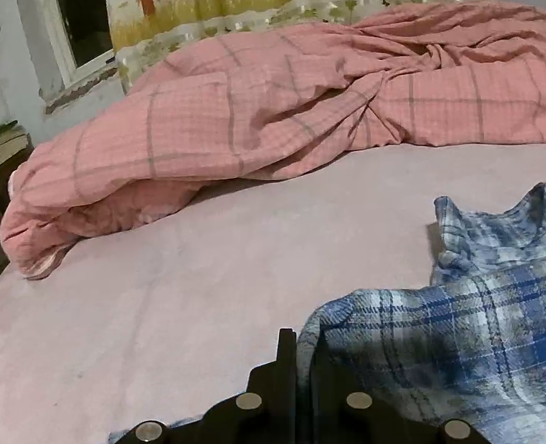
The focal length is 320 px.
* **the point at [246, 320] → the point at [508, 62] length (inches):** 22.9
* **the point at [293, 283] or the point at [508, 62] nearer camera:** point at [293, 283]
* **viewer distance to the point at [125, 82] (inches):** 35.0
